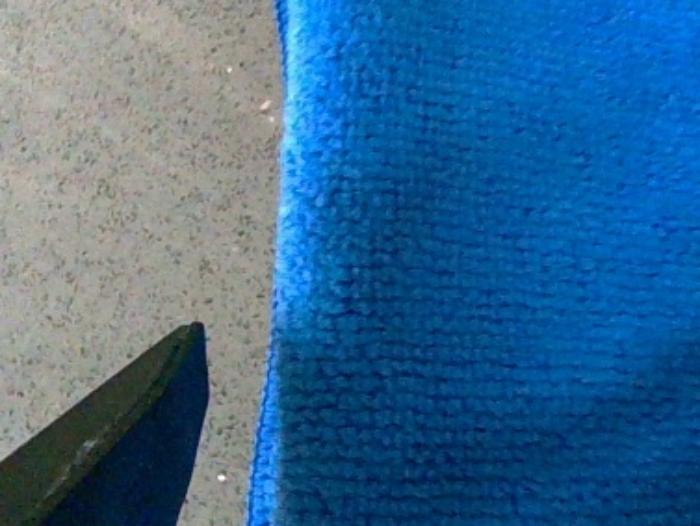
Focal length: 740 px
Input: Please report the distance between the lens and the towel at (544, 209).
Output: approx. 11 centimetres
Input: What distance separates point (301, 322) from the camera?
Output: approx. 10 centimetres
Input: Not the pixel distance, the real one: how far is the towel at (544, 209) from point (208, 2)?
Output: approx. 28 centimetres
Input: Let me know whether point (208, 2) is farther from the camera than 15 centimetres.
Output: yes
